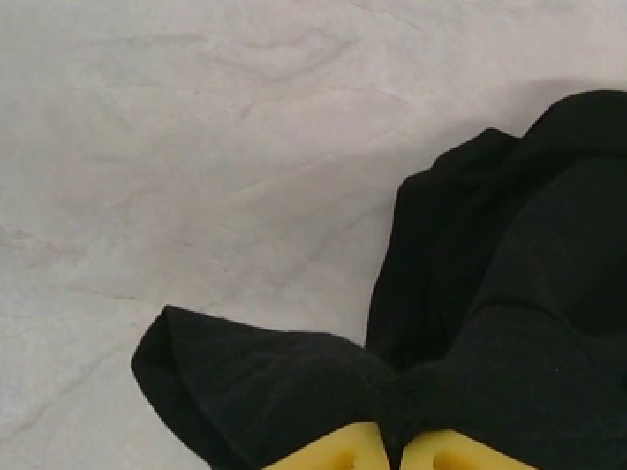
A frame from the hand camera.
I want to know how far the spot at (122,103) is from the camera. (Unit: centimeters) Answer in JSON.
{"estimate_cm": 43.4}
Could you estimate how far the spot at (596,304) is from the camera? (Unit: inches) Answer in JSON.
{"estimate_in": 12.9}
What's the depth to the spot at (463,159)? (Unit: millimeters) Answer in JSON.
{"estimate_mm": 393}
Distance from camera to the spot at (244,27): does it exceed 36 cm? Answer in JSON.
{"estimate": true}
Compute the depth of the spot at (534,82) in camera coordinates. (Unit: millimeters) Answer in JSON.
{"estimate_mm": 415}
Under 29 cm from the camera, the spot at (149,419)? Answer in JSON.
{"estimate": false}
